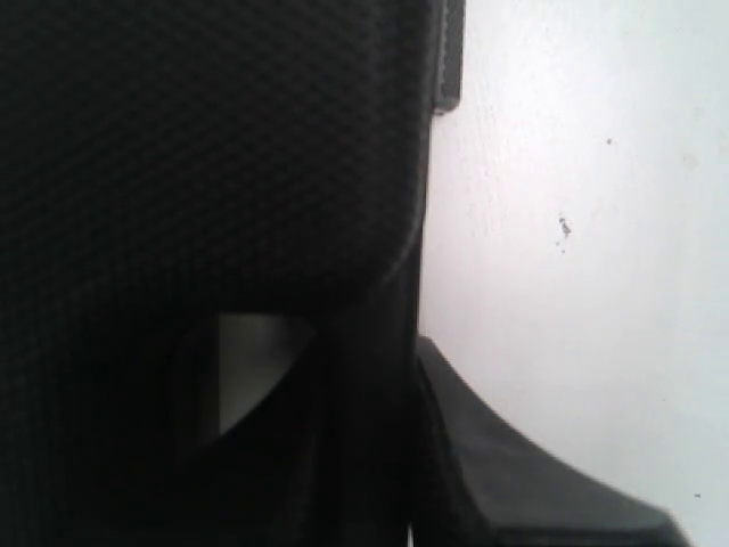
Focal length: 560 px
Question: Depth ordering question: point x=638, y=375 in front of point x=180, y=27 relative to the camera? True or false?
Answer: False.

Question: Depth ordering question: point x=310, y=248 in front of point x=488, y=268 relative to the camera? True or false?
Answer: True.

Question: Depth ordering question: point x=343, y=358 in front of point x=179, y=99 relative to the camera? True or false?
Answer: False.

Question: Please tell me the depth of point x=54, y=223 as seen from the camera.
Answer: About 6.6cm.

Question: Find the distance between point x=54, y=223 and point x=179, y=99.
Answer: About 2.1cm.

